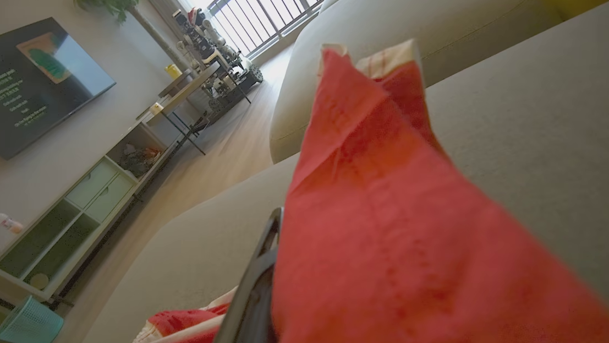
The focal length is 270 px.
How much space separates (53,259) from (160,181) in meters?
1.00

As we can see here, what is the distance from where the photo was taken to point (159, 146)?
2530mm

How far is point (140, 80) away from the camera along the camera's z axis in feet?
9.24

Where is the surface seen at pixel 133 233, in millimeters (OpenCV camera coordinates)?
(-1254, 460, 1917)

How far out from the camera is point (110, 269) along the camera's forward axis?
1.70 meters

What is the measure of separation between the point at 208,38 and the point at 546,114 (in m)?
3.01

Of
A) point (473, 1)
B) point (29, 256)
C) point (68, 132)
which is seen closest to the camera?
point (473, 1)

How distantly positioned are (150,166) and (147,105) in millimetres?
810

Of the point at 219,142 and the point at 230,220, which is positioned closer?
the point at 230,220

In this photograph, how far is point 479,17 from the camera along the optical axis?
465 millimetres

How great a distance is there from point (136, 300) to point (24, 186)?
7.430 feet

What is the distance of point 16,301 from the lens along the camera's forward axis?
57.37 inches

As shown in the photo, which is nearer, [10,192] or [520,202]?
[520,202]

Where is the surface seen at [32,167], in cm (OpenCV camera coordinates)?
(-202.2, -2.8, 183.6)

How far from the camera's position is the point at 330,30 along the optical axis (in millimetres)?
963

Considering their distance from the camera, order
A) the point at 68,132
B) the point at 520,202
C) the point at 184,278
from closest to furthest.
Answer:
1. the point at 520,202
2. the point at 184,278
3. the point at 68,132

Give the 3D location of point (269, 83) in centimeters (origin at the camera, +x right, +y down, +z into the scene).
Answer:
(-33.5, -84.1, 260.0)

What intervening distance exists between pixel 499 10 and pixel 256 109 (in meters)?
1.95

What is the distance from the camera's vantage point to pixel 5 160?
1.72 metres

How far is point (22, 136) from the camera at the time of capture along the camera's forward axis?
1.77 m

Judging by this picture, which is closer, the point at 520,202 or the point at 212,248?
the point at 520,202

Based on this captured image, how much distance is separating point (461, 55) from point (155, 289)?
596mm

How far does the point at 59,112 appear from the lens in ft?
6.64
